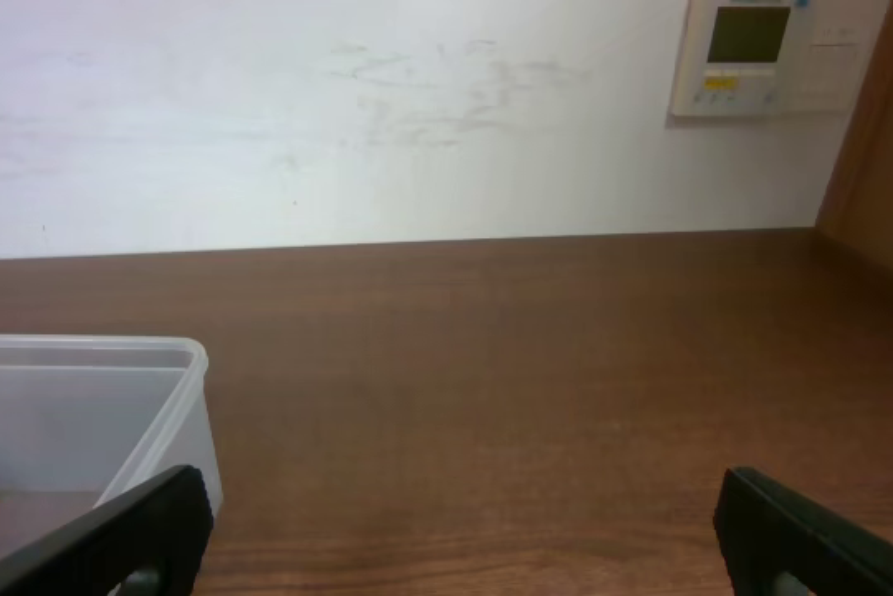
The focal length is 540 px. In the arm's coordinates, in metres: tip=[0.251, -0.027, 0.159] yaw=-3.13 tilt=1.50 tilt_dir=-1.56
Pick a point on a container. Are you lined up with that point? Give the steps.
Container: at (71, 414)
Spot straight below the gripper: below the image
Offset right in the image ≈ -0.204 m
Offset up in the image ≈ 0.147 m
Image right, in the arm's axes = (cos(yaw), sin(yaw)) = (cos(-3.13), sin(-3.13)) = (-1.000, -0.012)
Image up, in the arm's axes = (-sin(yaw), cos(yaw)) = (0.012, -1.000)
Move = offset right × image right + offset up × image up = -0.204 × (-1.000, -0.012) + 0.147 × (0.012, -1.000) = (0.206, -0.145) m
Goal = tip + move = (0.251, -0.027) + (0.206, -0.145) = (0.457, -0.172) m
Distance to move = √(0.206² + (-0.145)²) = 0.252 m
Lined up (within 0.02 m)? 0.252 ≥ 0.02, so no
